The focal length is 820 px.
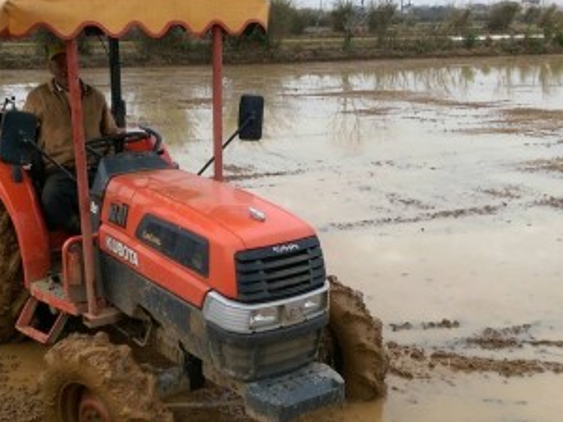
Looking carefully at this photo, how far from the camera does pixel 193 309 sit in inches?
137

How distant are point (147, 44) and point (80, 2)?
73.1 feet

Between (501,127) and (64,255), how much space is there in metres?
11.1

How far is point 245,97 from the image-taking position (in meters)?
4.23

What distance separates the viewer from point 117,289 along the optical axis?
155 inches

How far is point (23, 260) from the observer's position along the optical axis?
4332mm

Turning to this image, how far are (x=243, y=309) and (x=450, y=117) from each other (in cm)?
1232

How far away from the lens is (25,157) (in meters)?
3.60

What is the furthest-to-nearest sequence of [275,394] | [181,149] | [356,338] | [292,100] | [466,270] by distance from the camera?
[292,100] > [181,149] > [466,270] > [356,338] > [275,394]

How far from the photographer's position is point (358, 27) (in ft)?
111

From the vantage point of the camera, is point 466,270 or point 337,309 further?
point 466,270

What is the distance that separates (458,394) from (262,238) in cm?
184

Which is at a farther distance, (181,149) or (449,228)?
(181,149)

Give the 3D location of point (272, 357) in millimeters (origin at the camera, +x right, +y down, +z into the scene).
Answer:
(-41, 628, 3494)

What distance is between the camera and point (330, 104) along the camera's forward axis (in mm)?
16775

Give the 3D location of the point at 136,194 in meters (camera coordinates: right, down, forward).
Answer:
(-0.68, -0.08, 3.80)

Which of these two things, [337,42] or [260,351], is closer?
[260,351]

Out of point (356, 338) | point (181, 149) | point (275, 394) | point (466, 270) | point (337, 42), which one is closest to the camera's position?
point (275, 394)

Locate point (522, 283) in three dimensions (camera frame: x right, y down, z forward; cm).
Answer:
(181, 55, 633)

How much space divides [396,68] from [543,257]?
19392 millimetres

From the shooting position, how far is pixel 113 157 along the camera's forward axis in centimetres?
410

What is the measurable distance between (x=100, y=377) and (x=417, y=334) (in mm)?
2574

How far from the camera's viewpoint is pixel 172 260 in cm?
357
